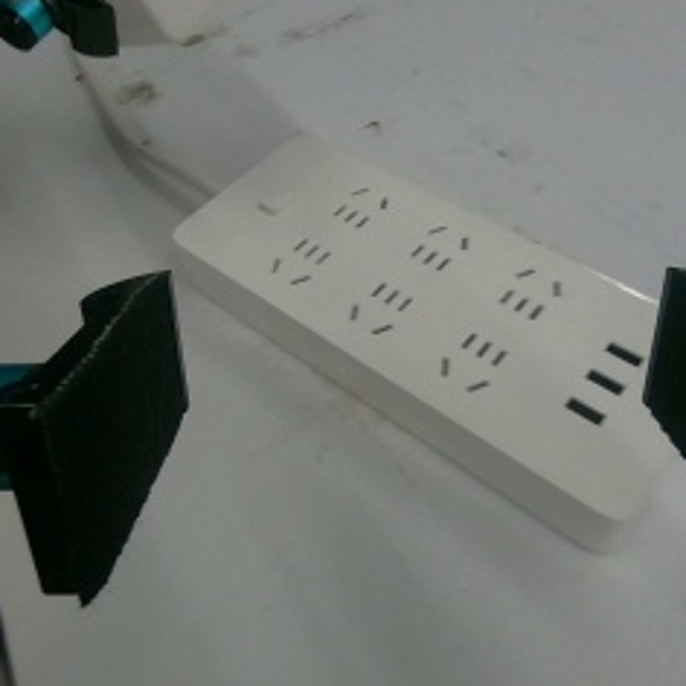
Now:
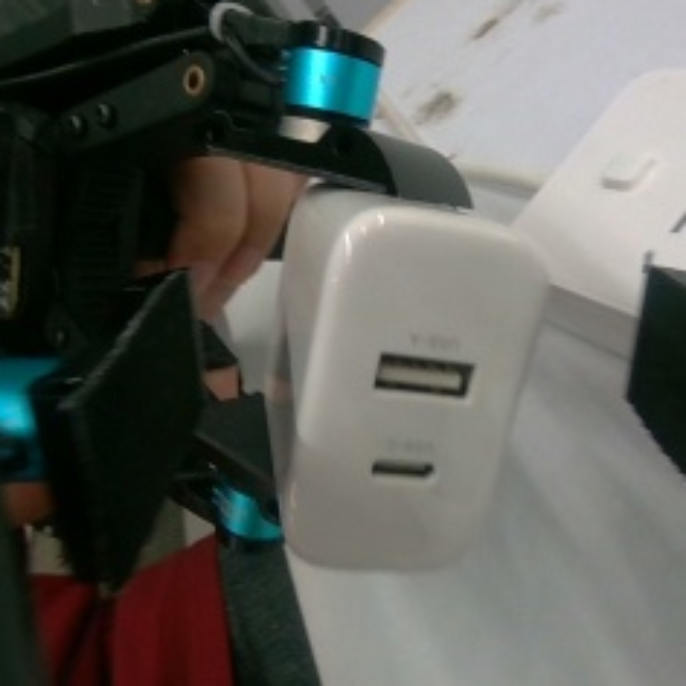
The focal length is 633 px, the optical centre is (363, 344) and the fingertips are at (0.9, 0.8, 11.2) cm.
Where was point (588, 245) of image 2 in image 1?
[241, 245]
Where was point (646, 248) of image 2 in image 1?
[277, 256]
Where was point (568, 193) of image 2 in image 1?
[233, 206]
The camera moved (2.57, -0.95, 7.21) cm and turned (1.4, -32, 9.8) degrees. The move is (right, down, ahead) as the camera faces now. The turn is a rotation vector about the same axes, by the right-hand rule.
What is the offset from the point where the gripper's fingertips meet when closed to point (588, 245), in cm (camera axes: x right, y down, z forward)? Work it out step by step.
Same point in image 1: (241, 245)
Lens distortion: small
With the camera's turn undone = (241, 245) rotated by (-1.4, 32, -9.8) degrees = (590, 248)
Disparity in y = 248 - 245 = 3 px, too small to triangulate
Estimated depth ≈ 18.5 cm
Right of the camera = (x - centre x) × depth / focal length = (588 - 363) × 18.5 / 633 = 6.6 cm
Down from the camera = (y - centre y) × depth / focal length = (245 - 344) × 18.5 / 633 = -2.9 cm
Offset = (right, down, depth) - fingertips = (6.6, -2.9, 18.5) - (0.9, 0.8, 11.2) = (5.7, -3.7, 7.3) cm
Between the fingers? no
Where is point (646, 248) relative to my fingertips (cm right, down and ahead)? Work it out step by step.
Same point in image 1: (277, 256)
Lens distortion: small, but there's too little parallax to triangulate reliably
Estimated depth ≈ 17.1 cm
Right of the camera = (x - centre x) × depth / focal length = (646 - 363) × 17.1 / 633 = 7.6 cm
Down from the camera = (y - centre y) × depth / focal length = (248 - 344) × 17.1 / 633 = -2.6 cm
Offset = (right, down, depth) - fingertips = (7.6, -2.6, 17.1) - (0.9, 0.8, 11.2) = (6.7, -3.4, 5.9) cm
Between the fingers? no
